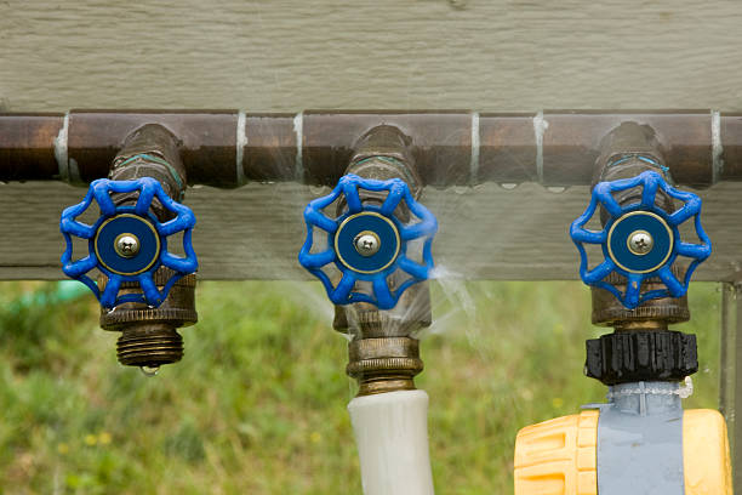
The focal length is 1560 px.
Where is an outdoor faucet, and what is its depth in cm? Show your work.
Position in the image: (138, 250)
Edge pixels: (133, 131), (148, 374)
Apparent span = √((148 − 133)² + (374 − 131)²) = 243 px
Real span ≈ 9.6 cm
Depth = focal length × real span ÷ apparent span = 1560 × 9.6 ÷ 243 = 61.6 cm
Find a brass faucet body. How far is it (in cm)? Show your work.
Position in the image: (412, 312)
Edge pixels: (383, 392), (386, 125)
Apparent span = √((386 − 383)² + (392 − 125)²) = 267 px
Real span ≈ 11.0 cm
Depth = focal length × real span ÷ apparent span = 1560 × 11.0 ÷ 267 = 64.3 cm
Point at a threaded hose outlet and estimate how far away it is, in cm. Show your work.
Position in the image: (149, 346)
Edge pixels: (116, 350), (182, 343)
Apparent span = √((182 − 116)² + (350 − 343)²) = 66 px
Real span ≈ 2.7 cm
Depth = focal length × real span ÷ apparent span = 1560 × 2.7 ÷ 66 = 63.8 cm
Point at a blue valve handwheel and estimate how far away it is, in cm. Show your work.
Position in the image: (127, 242)
Edge pixels: (60, 228), (194, 254)
Apparent span = √((194 − 60)² + (254 − 228)²) = 136 px
Real span ≈ 5.3 cm
Depth = focal length × real span ÷ apparent span = 1560 × 5.3 ÷ 136 = 60.8 cm
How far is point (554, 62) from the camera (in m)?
0.749
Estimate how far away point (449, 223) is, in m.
0.792
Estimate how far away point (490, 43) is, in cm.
74.7
